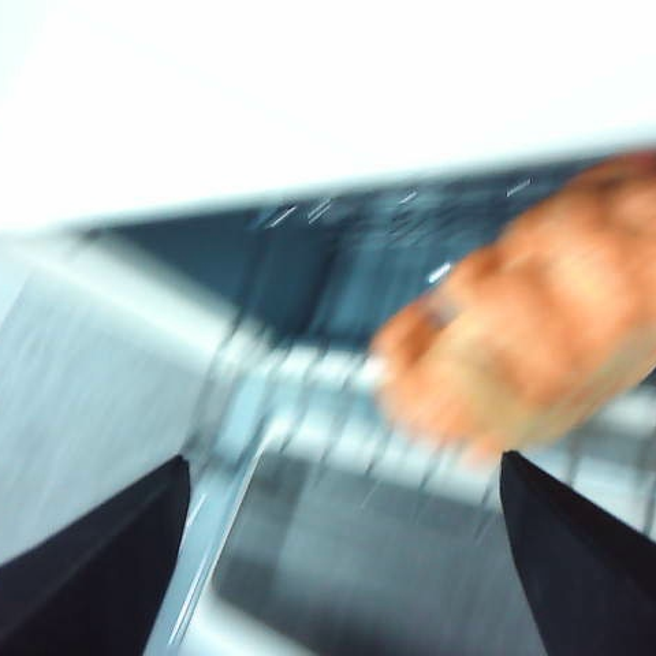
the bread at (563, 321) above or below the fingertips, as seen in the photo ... above
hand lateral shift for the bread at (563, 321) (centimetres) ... right 5.5
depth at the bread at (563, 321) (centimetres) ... 15.4
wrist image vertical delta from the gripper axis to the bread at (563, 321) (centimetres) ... up 1.7
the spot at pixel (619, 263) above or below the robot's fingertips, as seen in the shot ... above
